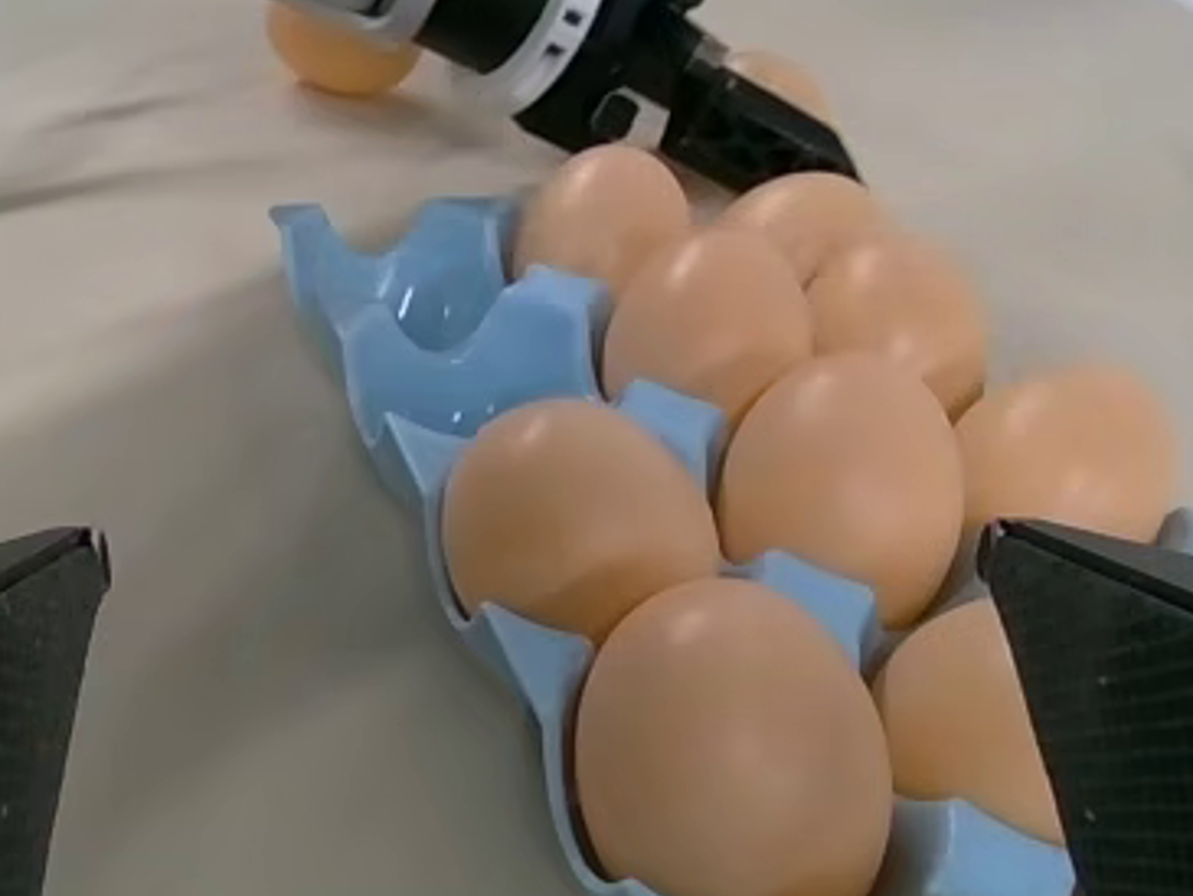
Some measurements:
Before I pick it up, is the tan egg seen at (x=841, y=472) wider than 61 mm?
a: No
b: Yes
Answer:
a
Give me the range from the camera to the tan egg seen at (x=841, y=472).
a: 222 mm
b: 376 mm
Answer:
a
